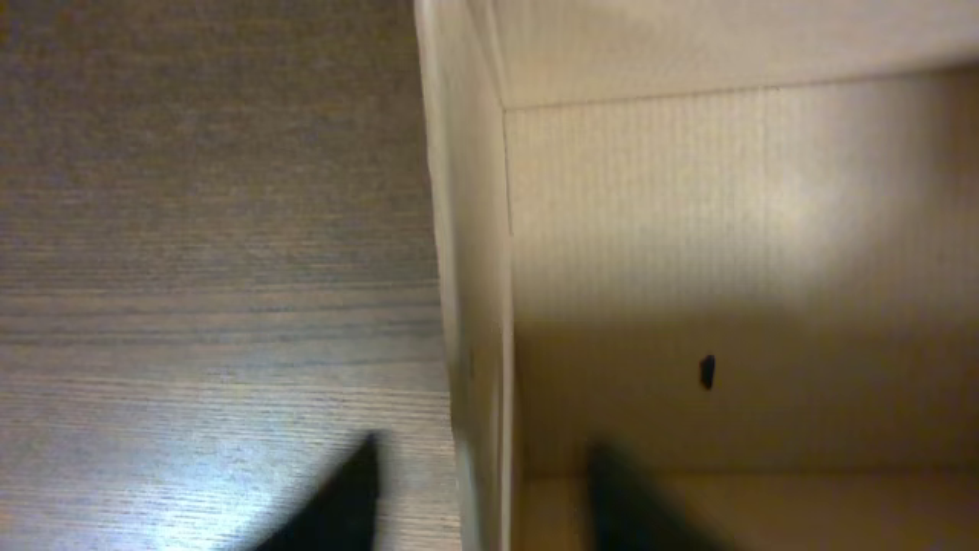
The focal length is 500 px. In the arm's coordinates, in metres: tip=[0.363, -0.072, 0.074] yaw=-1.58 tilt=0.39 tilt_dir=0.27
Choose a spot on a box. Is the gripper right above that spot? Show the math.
Box: at (705, 155)
Where the gripper would land: (514, 351)
Offset right in the image ~ 0.063 m
Offset up in the image ~ 0.069 m
Image right, in the arm's axes = (cos(yaw), sin(yaw)) = (cos(-1.58), sin(-1.58)) = (-0.009, -1.000)
Image up, in the arm's axes = (-sin(yaw), cos(yaw)) = (1.000, -0.009)
Move = offset right * image right + offset up * image up = 0.063 * (-0.009, -1.000) + 0.069 * (1.000, -0.009) = (0.068, -0.064) m
New position = tip + move = (0.363, -0.072) + (0.068, -0.064) = (0.431, -0.136) m
Length of the move = sqrt(0.068**2 + (-0.064)**2) = 0.093 m
Lined up (within 0.02 m)? 0.093 >= 0.02, so no
